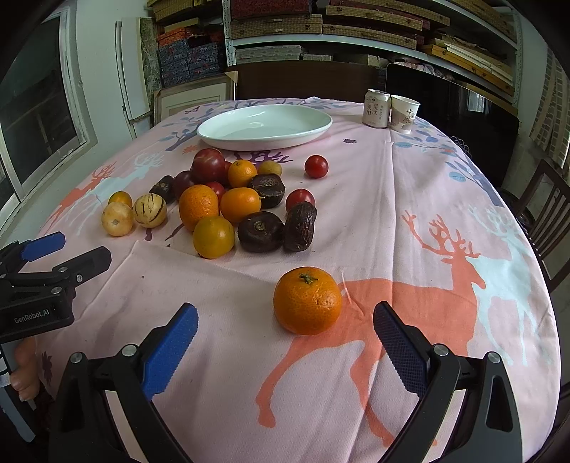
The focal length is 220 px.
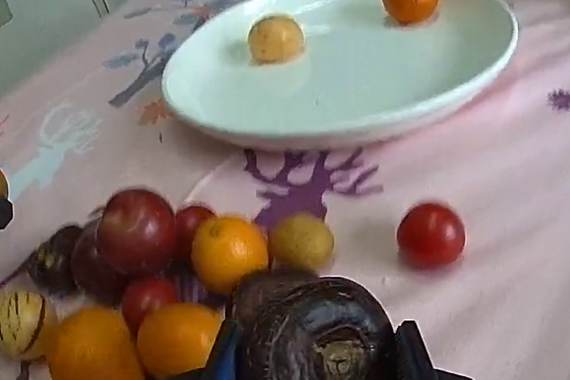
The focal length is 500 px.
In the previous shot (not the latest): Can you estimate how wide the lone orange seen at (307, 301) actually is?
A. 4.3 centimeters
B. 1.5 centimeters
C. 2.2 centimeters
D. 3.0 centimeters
A
